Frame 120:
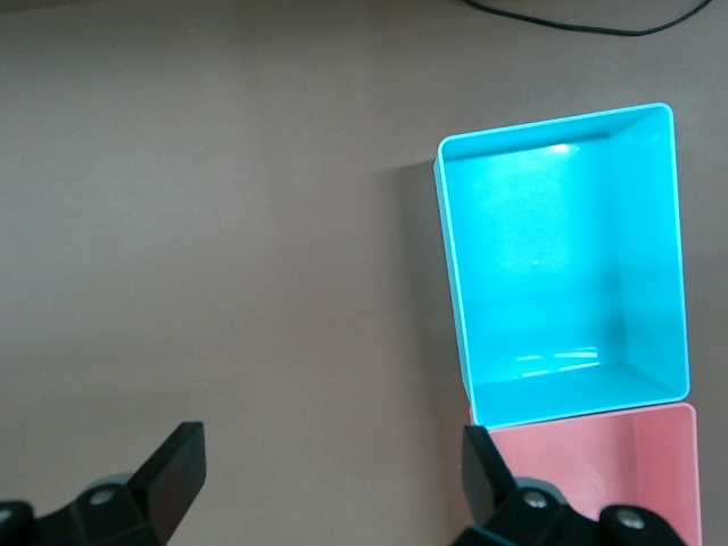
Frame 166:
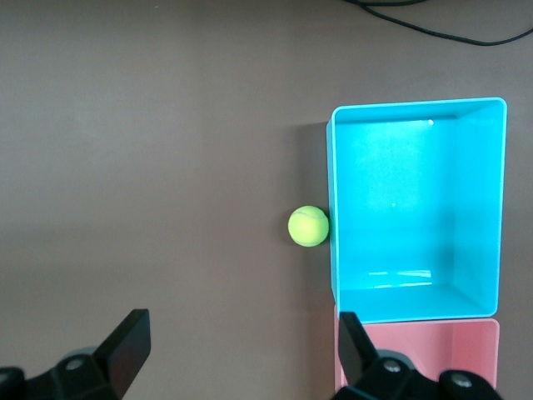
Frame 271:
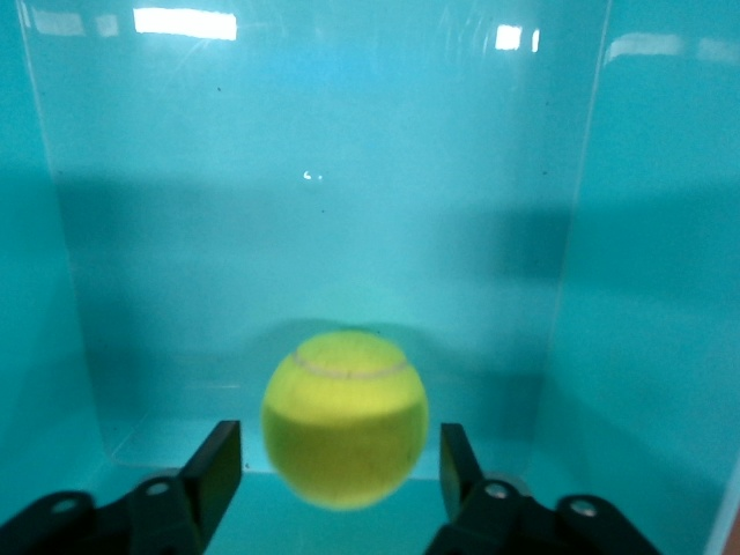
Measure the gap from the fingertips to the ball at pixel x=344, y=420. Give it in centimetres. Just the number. 1.2
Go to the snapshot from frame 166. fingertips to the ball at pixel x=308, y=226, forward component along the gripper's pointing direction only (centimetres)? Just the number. 34.5
